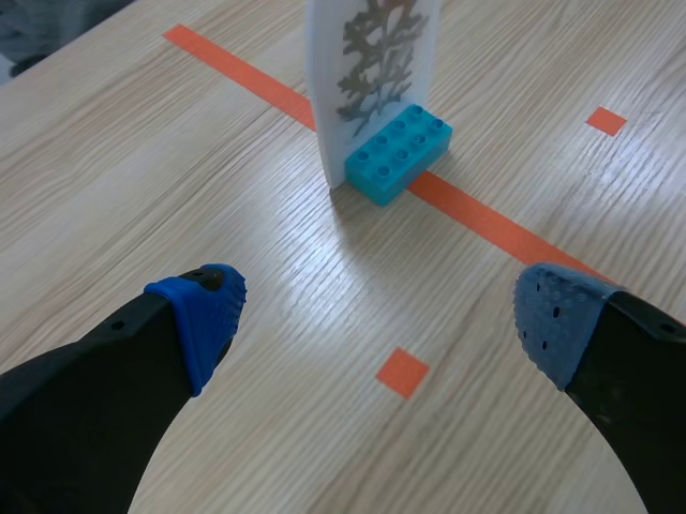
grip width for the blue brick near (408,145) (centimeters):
3.4
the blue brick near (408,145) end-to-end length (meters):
0.063
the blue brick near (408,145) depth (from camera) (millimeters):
248
